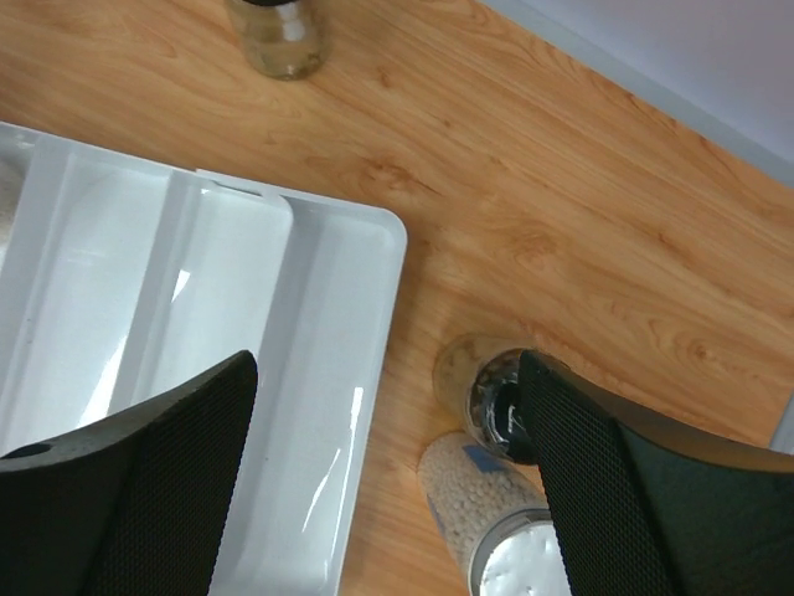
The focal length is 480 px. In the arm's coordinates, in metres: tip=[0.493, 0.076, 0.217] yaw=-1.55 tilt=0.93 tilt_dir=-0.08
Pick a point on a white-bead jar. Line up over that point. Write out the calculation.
White-bead jar: pixel (490, 515)
Going straight down, the gripper lands at: (355, 340)
Gap right in the picture ≈ 0.055 m
Gap up in the picture ≈ -0.076 m
Picture right, in the arm's axes = (cos(yaw), sin(yaw)) = (cos(-1.55), sin(-1.55)) = (0.021, -1.000)
Picture up, in the arm's axes = (-sin(yaw), cos(yaw)) = (1.000, 0.021)
Move = gap right × picture right + gap up × picture up = 0.055 × (0.021, -1.000) + (-0.076) × (1.000, 0.021) = (-0.075, -0.057) m
Target = tip + move = (0.493, 0.076) + (-0.075, -0.057) = (0.418, 0.019) m
Distance to move = √((-0.075)² + (-0.057)²) = 0.094 m
Lined up to begin with (within 0.02 m)? 0.094 ≥ 0.02, so no
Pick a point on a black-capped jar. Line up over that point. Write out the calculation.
Black-capped jar: pixel (478, 385)
Going straight down, the gripper lands at: (355, 340)
Gap right in the picture ≈ 0.061 m
Gap up in the picture ≈ -0.021 m
Picture right, in the arm's axes = (cos(yaw), sin(yaw)) = (cos(-1.55), sin(-1.55)) = (0.021, -1.000)
Picture up, in the arm's axes = (-sin(yaw), cos(yaw)) = (1.000, 0.021)
Move = gap right × picture right + gap up × picture up = 0.061 × (0.021, -1.000) + (-0.021) × (1.000, 0.021) = (-0.020, -0.061) m
Target = tip + move = (0.493, 0.076) + (-0.020, -0.061) = (0.473, 0.015) m
Distance to move = √((-0.020)² + (-0.061)²) = 0.064 m
Lined up to begin with (within 0.02 m)? 0.064 ≥ 0.02, so no
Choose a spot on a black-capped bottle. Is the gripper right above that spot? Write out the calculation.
Black-capped bottle: pixel (281, 31)
Going straight down, the gripper lands at: (355, 340)
Gap right in the picture ≈ -0.048 m
Gap up in the picture ≈ 0.184 m
Picture right, in the arm's axes = (cos(yaw), sin(yaw)) = (cos(-1.55), sin(-1.55)) = (0.021, -1.000)
Picture up, in the arm's axes = (-sin(yaw), cos(yaw)) = (1.000, 0.021)
Move = gap right × picture right + gap up × picture up = -0.048 × (0.021, -1.000) + 0.184 × (1.000, 0.021) = (0.183, 0.052) m
Target = tip + move = (0.493, 0.076) + (0.183, 0.052) = (0.676, 0.128) m
Distance to move = √(0.183² + 0.052²) = 0.190 m
Lined up (within 0.02 m)? 0.190 ≥ 0.02, so no
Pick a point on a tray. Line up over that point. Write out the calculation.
Tray: pixel (312, 311)
Going straight down, the gripper lands at: (355, 340)
Gap right in the picture ≈ -0.030 m
Gap up in the picture ≈ 0.021 m
Picture right, in the arm's axes = (cos(yaw), sin(yaw)) = (cos(-1.55), sin(-1.55)) = (0.021, -1.000)
Picture up, in the arm's axes = (-sin(yaw), cos(yaw)) = (1.000, 0.021)
Move = gap right × picture right + gap up × picture up = -0.030 × (0.021, -1.000) + 0.021 × (1.000, 0.021) = (0.020, 0.030) m
Target = tip + move = (0.493, 0.076) + (0.020, 0.030) = (0.513, 0.106) m
Distance to move = √(0.020² + 0.030²) = 0.036 m
Lined up to begin with (within 0.02 m)? 0.036 ≥ 0.02, so no
